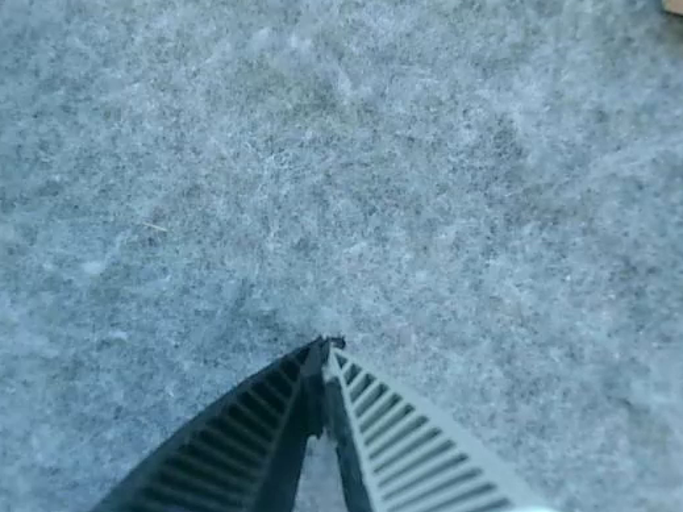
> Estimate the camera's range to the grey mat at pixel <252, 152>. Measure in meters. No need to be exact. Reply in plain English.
The grey mat at pixel <252, 152> is at a depth of 0.14 meters.
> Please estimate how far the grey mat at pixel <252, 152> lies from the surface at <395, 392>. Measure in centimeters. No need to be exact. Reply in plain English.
The direct distance between the grey mat at pixel <252, 152> and the surface at <395, 392> works out to 7 centimeters.
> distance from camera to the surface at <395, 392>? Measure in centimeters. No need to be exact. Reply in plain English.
From the lens, the surface at <395, 392> is about 10 centimeters away.
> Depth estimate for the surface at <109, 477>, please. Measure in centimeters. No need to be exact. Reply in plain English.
In this image, the depth of the surface at <109, 477> is roughly 13 centimeters.
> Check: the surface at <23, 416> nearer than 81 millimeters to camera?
no
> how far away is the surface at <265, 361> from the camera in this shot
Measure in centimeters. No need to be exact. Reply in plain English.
The camera is separated from the surface at <265, 361> by 13 centimeters.
